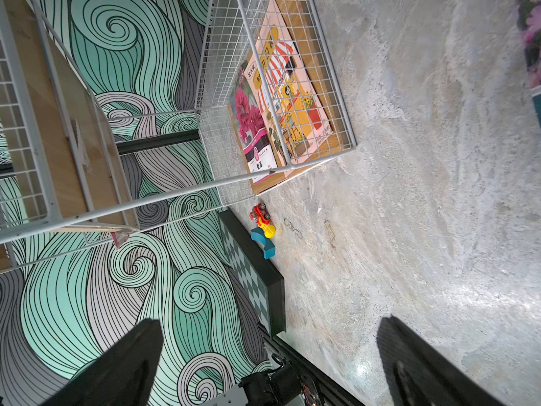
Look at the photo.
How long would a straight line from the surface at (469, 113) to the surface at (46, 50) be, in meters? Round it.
0.32 meters
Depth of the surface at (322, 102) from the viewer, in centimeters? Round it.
24 centimeters
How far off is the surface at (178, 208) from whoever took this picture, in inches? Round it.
33 inches
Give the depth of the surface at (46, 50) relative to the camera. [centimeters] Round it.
18 centimeters
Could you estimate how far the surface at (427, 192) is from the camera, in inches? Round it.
7 inches
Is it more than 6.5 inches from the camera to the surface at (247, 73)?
Yes
